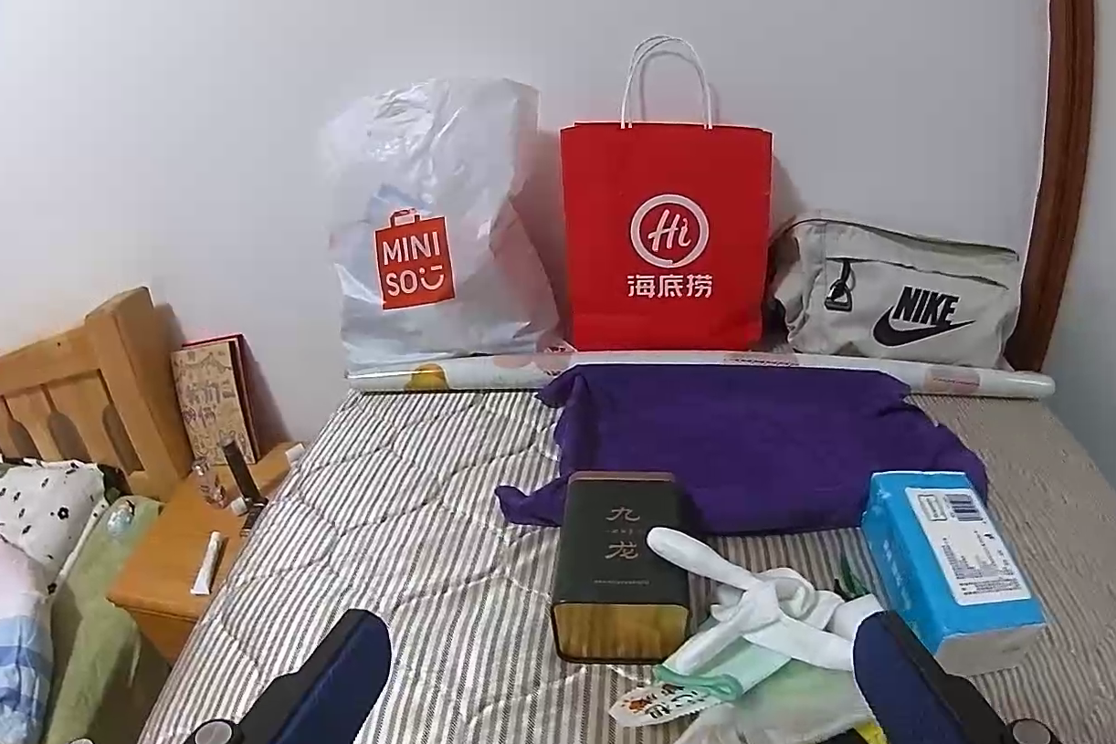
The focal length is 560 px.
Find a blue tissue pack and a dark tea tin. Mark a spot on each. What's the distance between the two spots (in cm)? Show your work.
Blue tissue pack: pixel (953, 561), depth ≈ 32.2 cm
Dark tea tin: pixel (620, 566), depth ≈ 32.5 cm
Offset in the image plane ≈ 22.1 cm
Depth offset = 32.5 − 32.2 = 0.3 cm
Straight-line distance = √(offset in the image plane² + depth offset²) = √(22.1² + 0.3²) = 22.1 cm
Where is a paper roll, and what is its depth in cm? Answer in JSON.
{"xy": [953, 379], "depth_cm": 59.4}
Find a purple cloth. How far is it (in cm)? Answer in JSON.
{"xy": [752, 452], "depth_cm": 51.4}
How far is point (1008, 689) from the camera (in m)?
0.30
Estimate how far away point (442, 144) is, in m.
0.50
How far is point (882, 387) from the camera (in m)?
0.55
